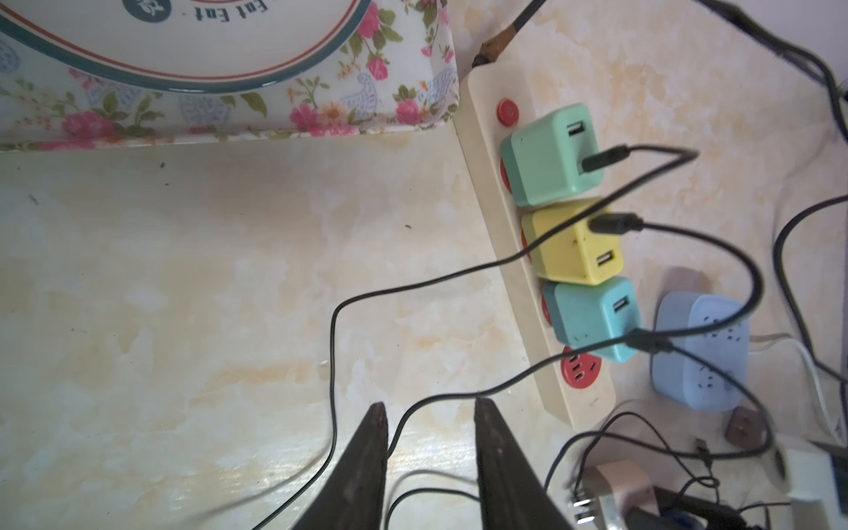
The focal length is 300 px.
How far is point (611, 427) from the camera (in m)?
0.265
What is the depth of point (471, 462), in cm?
21.6
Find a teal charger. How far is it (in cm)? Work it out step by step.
Position in the image: (543, 151)
Endpoints: (539, 119), (564, 198)
Size in pixels = √((564 − 539)² + (198 − 119)²) = 83 px
True size ≈ 4.0 cm
Distance from the camera = focal length × true size ÷ size in pixels = 300 × 4.0 ÷ 83 = 14.5 cm
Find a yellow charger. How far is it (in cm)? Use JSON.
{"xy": [581, 256], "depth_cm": 15.3}
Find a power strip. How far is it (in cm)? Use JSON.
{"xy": [496, 81], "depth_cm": 19.3}
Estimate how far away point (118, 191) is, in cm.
14.7
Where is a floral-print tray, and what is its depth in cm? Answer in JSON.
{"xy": [384, 85], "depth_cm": 19.2}
